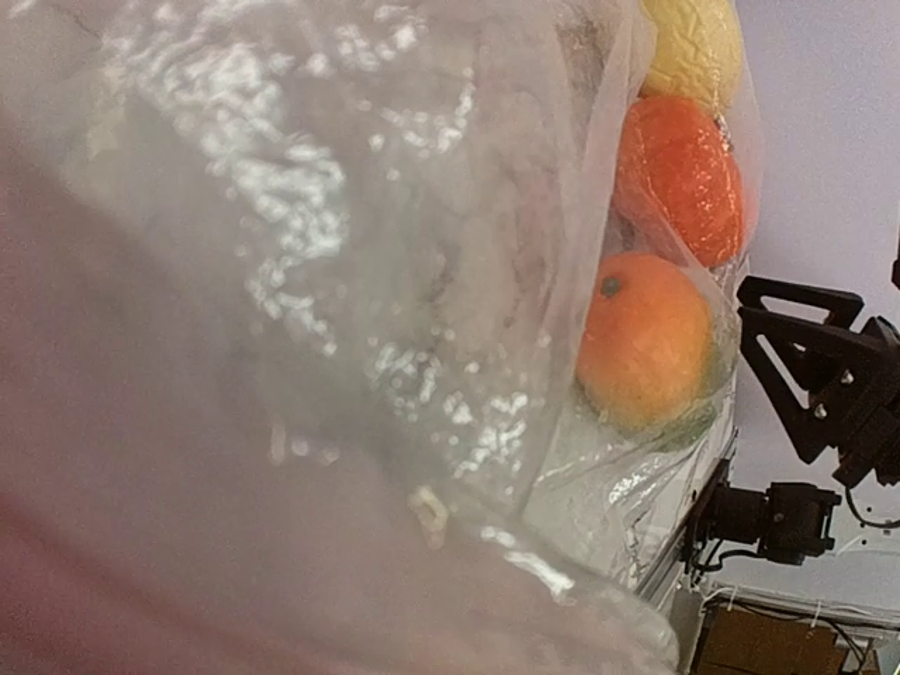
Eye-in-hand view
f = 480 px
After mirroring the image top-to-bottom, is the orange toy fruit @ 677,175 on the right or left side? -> right
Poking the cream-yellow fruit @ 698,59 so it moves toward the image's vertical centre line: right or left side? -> right
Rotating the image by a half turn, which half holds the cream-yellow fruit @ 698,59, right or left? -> left
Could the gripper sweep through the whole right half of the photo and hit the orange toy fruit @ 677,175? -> yes
